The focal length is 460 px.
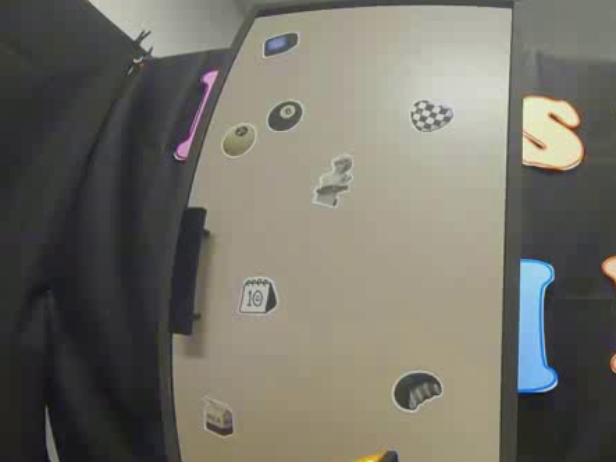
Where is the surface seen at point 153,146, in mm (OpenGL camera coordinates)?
(-423, 243, -1109)

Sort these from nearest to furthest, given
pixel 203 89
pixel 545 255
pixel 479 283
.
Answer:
pixel 479 283, pixel 545 255, pixel 203 89

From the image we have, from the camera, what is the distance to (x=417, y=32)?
0.495 m

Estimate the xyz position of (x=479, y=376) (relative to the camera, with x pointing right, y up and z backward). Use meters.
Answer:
(0.148, -0.150, -0.361)

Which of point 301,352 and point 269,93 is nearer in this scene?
point 301,352

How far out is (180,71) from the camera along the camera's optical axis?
1217 mm

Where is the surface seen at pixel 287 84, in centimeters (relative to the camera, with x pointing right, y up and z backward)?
(-4.0, 19.8, -52.5)

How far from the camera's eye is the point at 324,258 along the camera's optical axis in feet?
1.454

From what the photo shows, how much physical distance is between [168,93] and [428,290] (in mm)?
1070

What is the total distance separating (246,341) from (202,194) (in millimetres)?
190

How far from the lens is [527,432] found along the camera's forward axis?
85.0cm

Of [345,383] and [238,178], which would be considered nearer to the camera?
[345,383]

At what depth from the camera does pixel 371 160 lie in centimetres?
45.6

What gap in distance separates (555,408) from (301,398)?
0.755m

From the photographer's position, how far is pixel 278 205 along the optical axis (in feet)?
1.561

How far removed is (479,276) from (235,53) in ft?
1.513

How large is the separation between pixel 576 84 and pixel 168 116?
3.516 ft

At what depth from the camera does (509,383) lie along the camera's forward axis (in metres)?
0.348

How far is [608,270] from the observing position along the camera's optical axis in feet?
2.640

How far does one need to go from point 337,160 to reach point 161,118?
847 millimetres

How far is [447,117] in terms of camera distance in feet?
1.453

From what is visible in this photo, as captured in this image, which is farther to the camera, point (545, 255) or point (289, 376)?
point (545, 255)

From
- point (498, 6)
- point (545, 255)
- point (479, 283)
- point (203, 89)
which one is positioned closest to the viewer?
point (479, 283)
